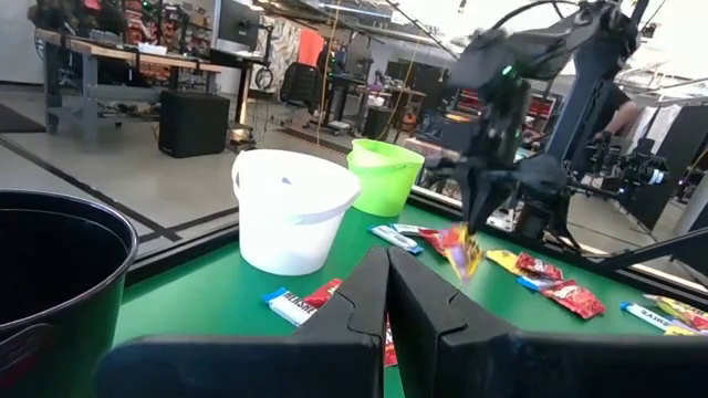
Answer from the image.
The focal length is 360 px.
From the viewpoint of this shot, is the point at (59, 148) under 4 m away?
Yes.

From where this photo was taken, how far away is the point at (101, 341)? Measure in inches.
7.8 in.

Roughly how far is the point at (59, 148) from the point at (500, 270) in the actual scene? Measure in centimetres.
361.5 cm.

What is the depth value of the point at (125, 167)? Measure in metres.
2.891 m.

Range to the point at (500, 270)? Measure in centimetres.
57.5 cm.

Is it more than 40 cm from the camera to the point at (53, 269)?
No.

